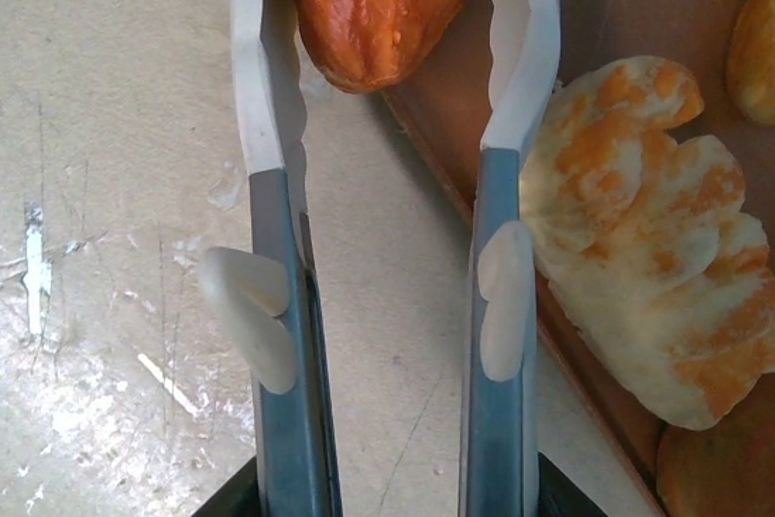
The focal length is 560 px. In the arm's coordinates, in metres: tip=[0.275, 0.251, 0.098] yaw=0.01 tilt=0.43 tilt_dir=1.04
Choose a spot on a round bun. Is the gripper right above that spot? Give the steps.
Round bun: pixel (763, 478)
Where the gripper would land: (336, 358)
Gap right in the picture ≈ 0.129 m
Gap up in the picture ≈ -0.038 m
Picture right, in the arm's axes = (cos(yaw), sin(yaw)) = (cos(0.01), sin(0.01)) = (1.000, 0.010)
Picture up, in the arm's axes = (-sin(yaw), cos(yaw)) = (-0.010, 1.000)
Move = gap right · picture right + gap up · picture up = 0.129 · (1.000, 0.010) + (-0.038) · (-0.010, 1.000) = (0.129, -0.037) m
New position = tip + move = (0.275, 0.251) + (0.129, -0.037) = (0.404, 0.214) m
Distance to move = √(0.129² + (-0.037)²) = 0.134 m
Lined up (within 0.02 m)? 0.134 ≥ 0.02, so no
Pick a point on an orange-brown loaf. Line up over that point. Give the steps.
Orange-brown loaf: pixel (373, 4)
Where the gripper would land: (336, 358)
Gap right in the picture ≈ 0.003 m
Gap up in the picture ≈ 0.088 m
Picture right, in the arm's axes = (cos(yaw), sin(yaw)) = (cos(0.01), sin(0.01)) = (1.000, 0.010)
Picture up, in the arm's axes = (-sin(yaw), cos(yaw)) = (-0.010, 1.000)
Move = gap right · picture right + gap up · picture up = 0.003 · (1.000, 0.010) + 0.088 · (-0.010, 1.000) = (0.002, 0.088) m
New position = tip + move = (0.275, 0.251) + (0.002, 0.088) = (0.277, 0.339) m
Distance to move = √(0.002² + 0.088²) = 0.088 m
Lined up before the move (within 0.02 m)? 0.088 ≥ 0.02, so no
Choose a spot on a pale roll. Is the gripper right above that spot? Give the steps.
Pale roll: pixel (643, 238)
Where the gripper would land: (336, 358)
Gap right in the picture ≈ 0.077 m
Gap up in the picture ≈ 0.038 m
Picture right, in the arm's axes = (cos(yaw), sin(yaw)) = (cos(0.01), sin(0.01)) = (1.000, 0.010)
Picture up, in the arm's axes = (-sin(yaw), cos(yaw)) = (-0.010, 1.000)
Move = gap right · picture right + gap up · picture up = 0.077 · (1.000, 0.010) + 0.038 · (-0.010, 1.000) = (0.077, 0.039) m
New position = tip + move = (0.275, 0.251) + (0.077, 0.039) = (0.352, 0.290) m
Distance to move = √(0.077² + 0.039²) = 0.086 m
Lined up (within 0.02 m)? 0.086 ≥ 0.02, so no
